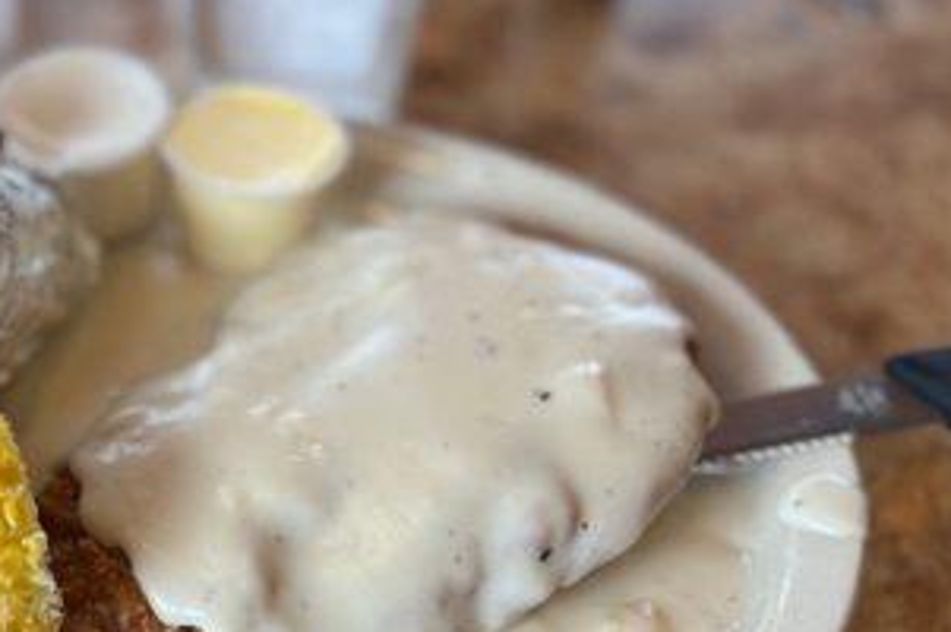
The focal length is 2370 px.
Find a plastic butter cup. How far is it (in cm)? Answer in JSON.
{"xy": [90, 131], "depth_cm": 59.1}
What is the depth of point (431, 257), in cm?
54.1
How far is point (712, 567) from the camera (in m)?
0.503
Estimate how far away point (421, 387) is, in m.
0.503
